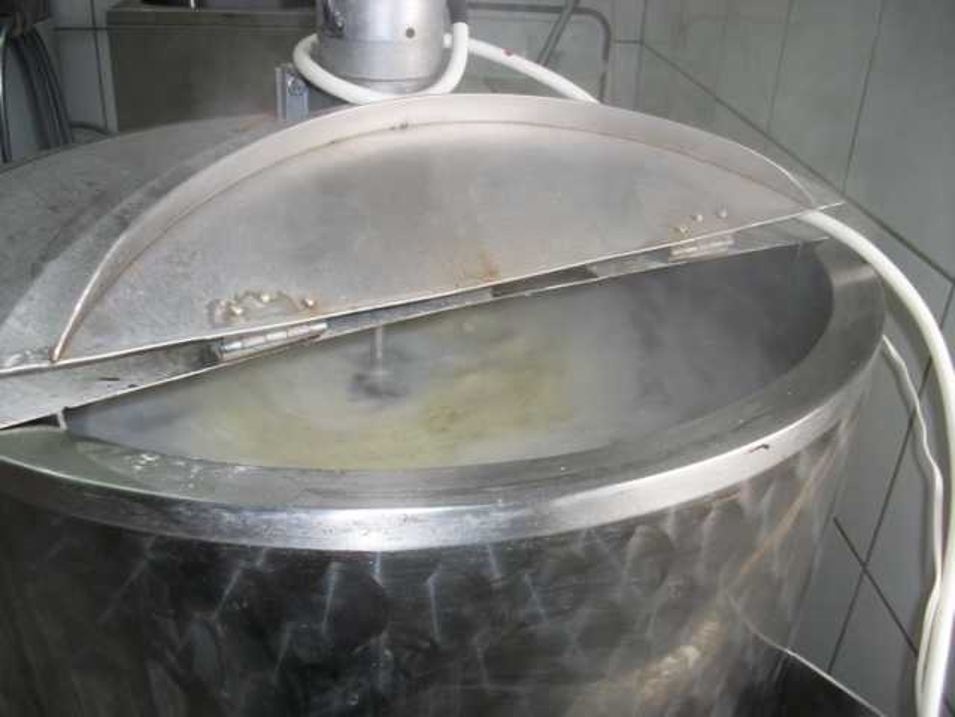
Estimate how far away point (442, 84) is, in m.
0.645
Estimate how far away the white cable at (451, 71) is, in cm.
68.1
